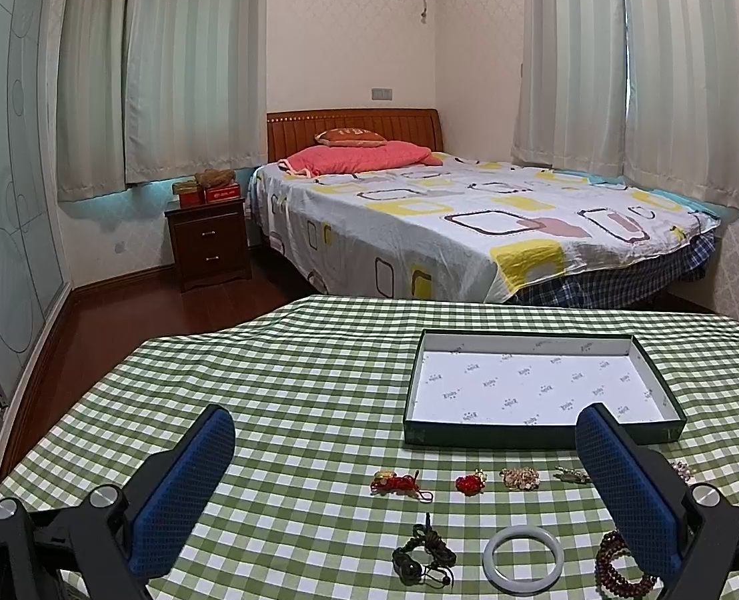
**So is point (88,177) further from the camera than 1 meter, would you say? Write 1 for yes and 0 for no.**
1

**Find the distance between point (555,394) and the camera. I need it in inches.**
19.0

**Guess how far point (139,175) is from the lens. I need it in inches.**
81.3

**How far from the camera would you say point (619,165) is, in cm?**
175.2

